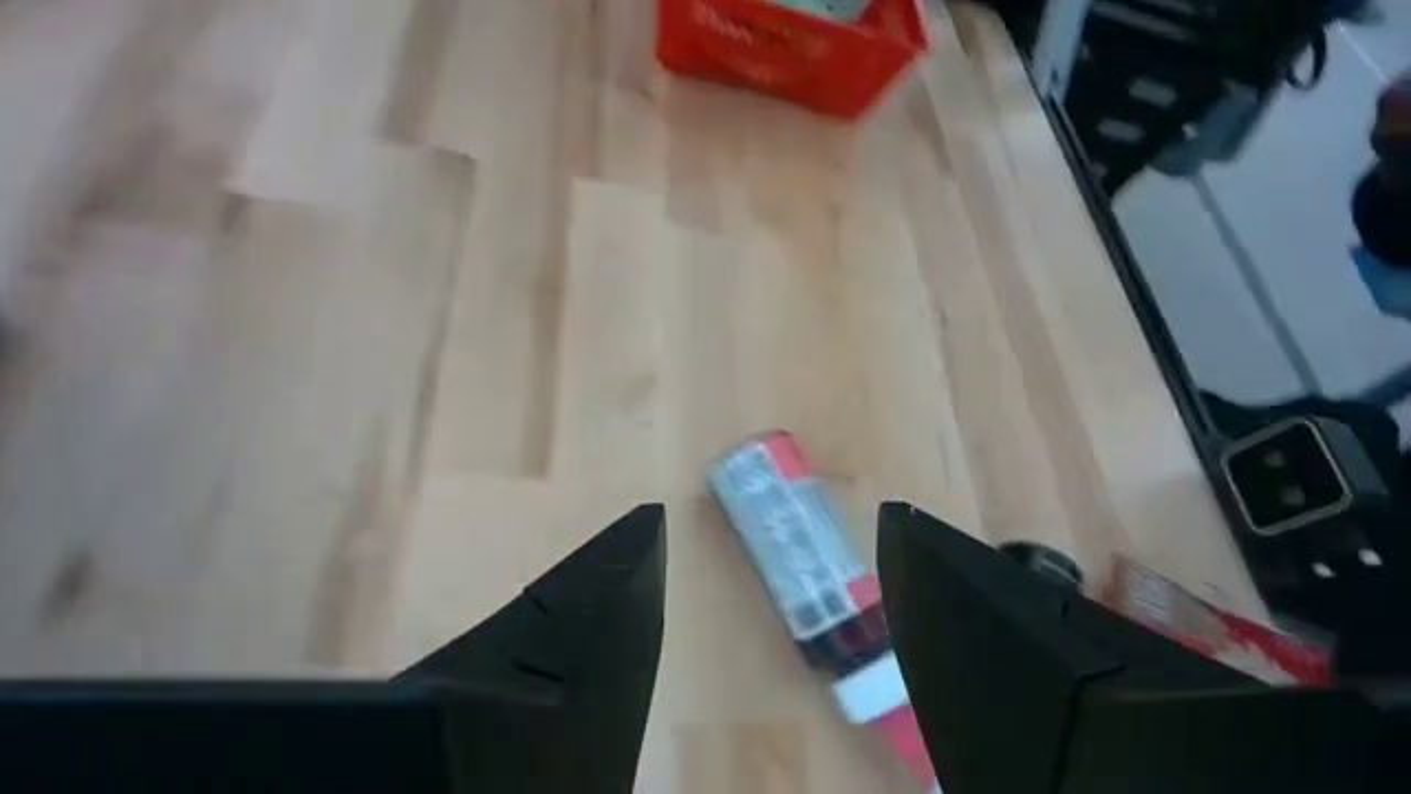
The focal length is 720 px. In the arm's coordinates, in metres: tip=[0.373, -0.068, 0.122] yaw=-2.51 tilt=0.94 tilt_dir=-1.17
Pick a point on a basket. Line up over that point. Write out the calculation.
Basket: at (757, 45)
Going straight down, the gripper lands at: (616, 693)
Error right in the image ≈ 0.046 m
Error up in the image ≈ 0.318 m
Image right, in the arm's axes = (cos(yaw), sin(yaw)) = (cos(-2.51), sin(-2.51)) = (-0.807, -0.590)
Image up, in the arm's axes = (-sin(yaw), cos(yaw)) = (0.590, -0.807)
Move = error right · image right + error up · image up = 0.046 · (-0.807, -0.590) + 0.318 · (0.590, -0.807) = (0.150, -0.284) m
Goal = tip + move = (0.373, -0.068) + (0.150, -0.284) = (0.523, -0.352) m
Length of the move = √(0.150² + (-0.284)²) = 0.321 m
Lined up before the move (within 0.02 m)? 0.321 ≥ 0.02, so no
